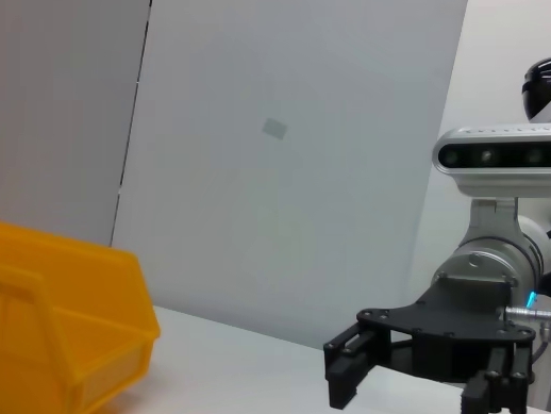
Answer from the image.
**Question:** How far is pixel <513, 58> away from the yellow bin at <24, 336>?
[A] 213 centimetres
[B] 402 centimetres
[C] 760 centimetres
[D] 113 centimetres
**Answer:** [A] 213 centimetres

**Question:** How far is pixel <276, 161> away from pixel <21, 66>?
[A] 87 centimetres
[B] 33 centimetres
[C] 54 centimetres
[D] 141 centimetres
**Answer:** [B] 33 centimetres

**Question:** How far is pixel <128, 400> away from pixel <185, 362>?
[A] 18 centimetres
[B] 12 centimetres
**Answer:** [B] 12 centimetres

